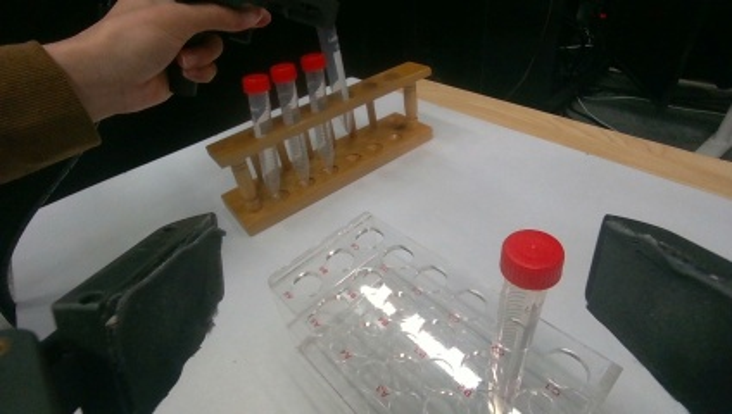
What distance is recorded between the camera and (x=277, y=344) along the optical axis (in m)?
0.260

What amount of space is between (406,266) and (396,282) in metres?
0.013

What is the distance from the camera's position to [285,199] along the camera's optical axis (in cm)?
36.7

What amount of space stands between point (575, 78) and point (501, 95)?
0.398 m

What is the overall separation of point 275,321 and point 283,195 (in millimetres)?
137

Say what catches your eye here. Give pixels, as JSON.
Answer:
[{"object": "clear plastic rack", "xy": [346, 285]}]

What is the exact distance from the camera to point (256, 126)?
0.322m

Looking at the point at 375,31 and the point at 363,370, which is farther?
the point at 375,31

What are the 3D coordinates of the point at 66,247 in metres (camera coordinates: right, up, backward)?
(-0.302, -0.041, -0.376)

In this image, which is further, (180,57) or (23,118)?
(180,57)

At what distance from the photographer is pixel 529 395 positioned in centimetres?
14.7

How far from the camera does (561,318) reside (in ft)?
0.809

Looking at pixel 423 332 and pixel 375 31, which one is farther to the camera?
pixel 375 31

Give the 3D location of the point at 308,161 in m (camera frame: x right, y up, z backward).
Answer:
(-0.057, 0.045, -0.375)

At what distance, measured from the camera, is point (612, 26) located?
171.9cm

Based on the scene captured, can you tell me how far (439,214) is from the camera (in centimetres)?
34.1

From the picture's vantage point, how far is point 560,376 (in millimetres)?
151

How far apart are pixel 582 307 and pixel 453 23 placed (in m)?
1.516
